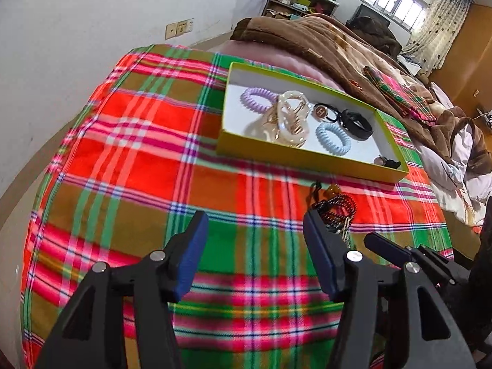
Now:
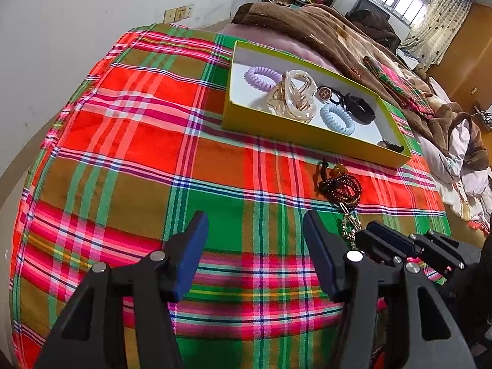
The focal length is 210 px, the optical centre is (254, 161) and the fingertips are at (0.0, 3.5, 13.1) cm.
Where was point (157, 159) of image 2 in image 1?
[155, 186]
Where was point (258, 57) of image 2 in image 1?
[254, 78]
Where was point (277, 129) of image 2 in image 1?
[270, 154]
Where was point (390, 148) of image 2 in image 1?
[387, 164]
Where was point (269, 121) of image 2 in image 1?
[262, 147]
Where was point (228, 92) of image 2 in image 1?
[222, 118]
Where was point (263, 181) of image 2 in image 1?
[256, 206]
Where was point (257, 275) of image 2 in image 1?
[248, 294]
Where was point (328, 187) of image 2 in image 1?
[321, 209]
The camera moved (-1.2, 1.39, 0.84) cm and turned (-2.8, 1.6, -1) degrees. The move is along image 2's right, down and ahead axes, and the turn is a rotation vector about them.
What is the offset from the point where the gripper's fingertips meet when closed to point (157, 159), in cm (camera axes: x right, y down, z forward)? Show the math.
Same point in image 1: (155, 186)
Lens distortion: too large to triangulate
Depth by eye ≈ 15.6 cm
Right of the camera ≈ -7.8 cm
Down from the camera ≈ -0.1 cm
From the fingertips = (right, down, depth) - fingertips = (-7.8, -0.1, 15.6) - (0.0, 3.5, 13.1) = (-7.8, -3.6, 2.5) cm
Between the fingers? no
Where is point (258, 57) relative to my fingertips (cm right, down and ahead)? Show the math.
Same point in image 1: (254, 78)
Lens distortion: small
Without the rotation = (254, 78) rotated by (2.8, -1.6, 1) degrees = (250, 66)
Disparity in y = 66 - 57 = 9 px, too small to triangulate
Depth by eye ≈ 28.4 cm
Right of the camera ≈ 0.6 cm
Down from the camera ≈ -15.2 cm
From the fingertips = (right, down, depth) - fingertips = (0.6, -15.2, 28.4) - (0.0, 3.5, 13.1) = (0.6, -18.7, 15.3) cm
Between the fingers? no
